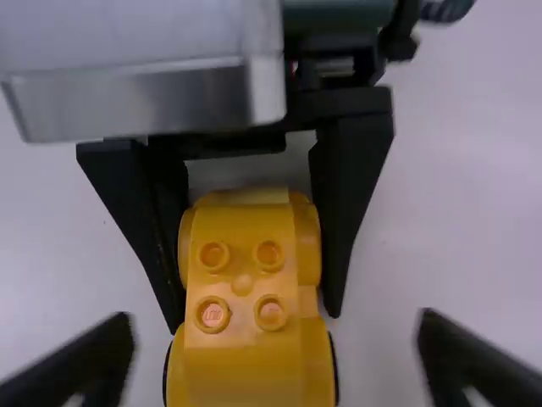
* **camera depth of the yellow assembly at (241, 285):** 4.0 inches
* **camera depth of the spot at pixel (74, 292):** 6.1 inches
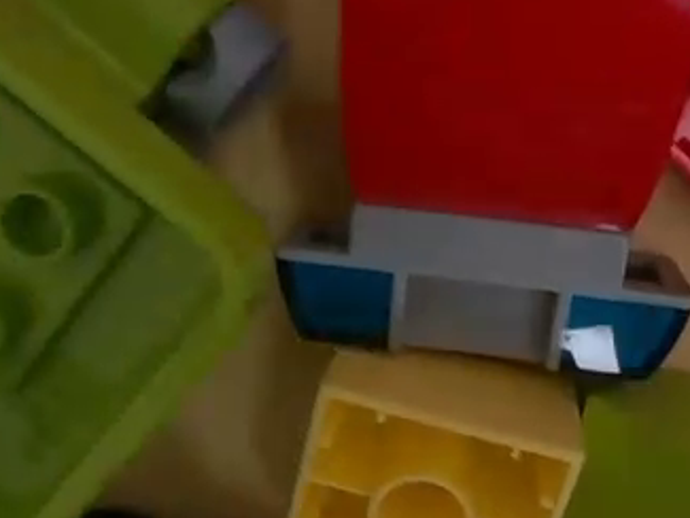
* **camera depth of the spot at pixel (393, 476):** 3.7 inches
* **camera depth of the spot at pixel (506, 126):** 3.4 inches
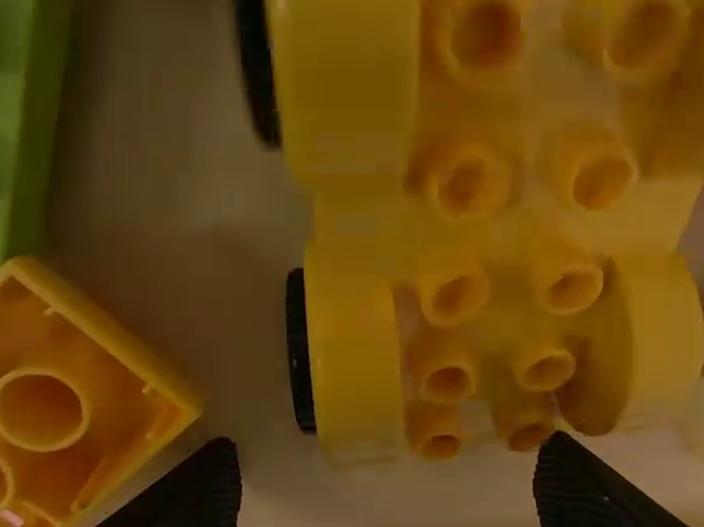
* **camera depth of the green block at (8, 110):** 2.8 inches
* **camera depth of the orange-yellow block at (40, 407):** 2.9 inches
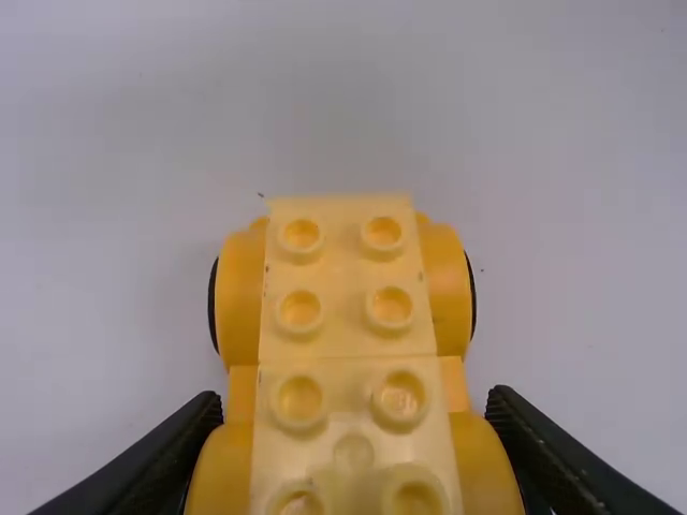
* **camera depth of the yellow car at (346, 311):** 3.0 inches
* **camera depth of the spot at pixel (406, 401):** 2.7 inches
